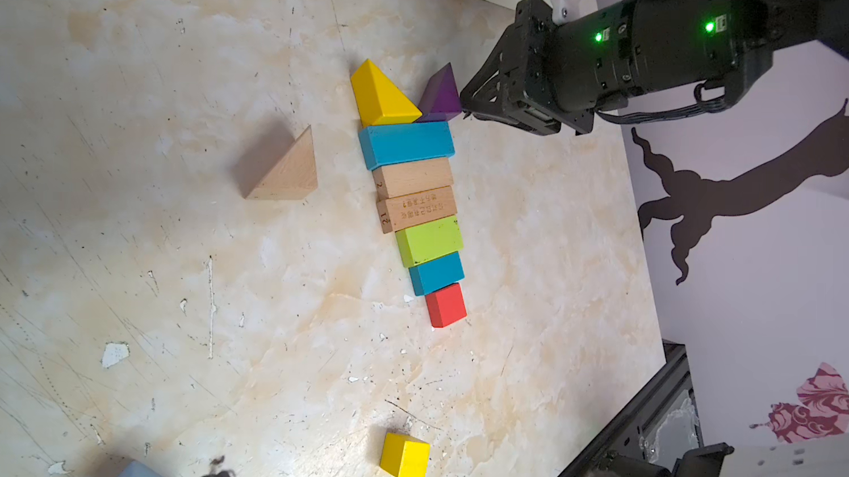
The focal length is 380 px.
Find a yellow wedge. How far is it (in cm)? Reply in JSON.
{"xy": [380, 93], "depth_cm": 28.7}
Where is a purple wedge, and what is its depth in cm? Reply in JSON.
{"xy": [441, 92], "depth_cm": 32.6}
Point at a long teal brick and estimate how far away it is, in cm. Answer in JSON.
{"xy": [407, 143], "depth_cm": 31.5}
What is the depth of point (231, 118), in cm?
25.0
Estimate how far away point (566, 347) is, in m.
0.454
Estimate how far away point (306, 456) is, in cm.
26.1
